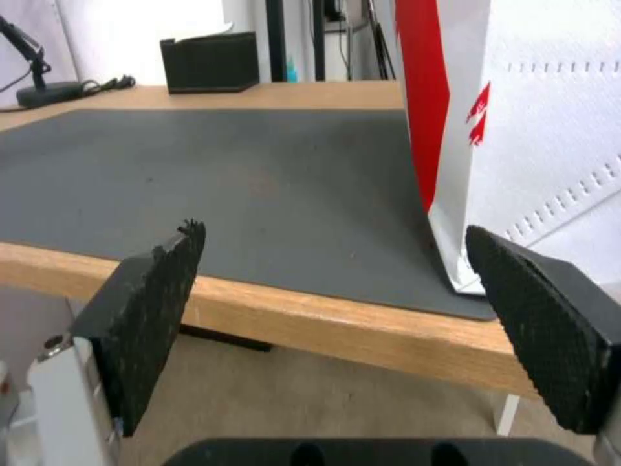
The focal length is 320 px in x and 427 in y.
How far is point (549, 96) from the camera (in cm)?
17.8
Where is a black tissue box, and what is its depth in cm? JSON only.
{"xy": [212, 63], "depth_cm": 75.4}
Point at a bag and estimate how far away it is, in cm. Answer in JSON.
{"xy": [512, 83], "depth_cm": 18.2}
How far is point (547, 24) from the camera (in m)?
0.168
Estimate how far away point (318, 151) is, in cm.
42.2
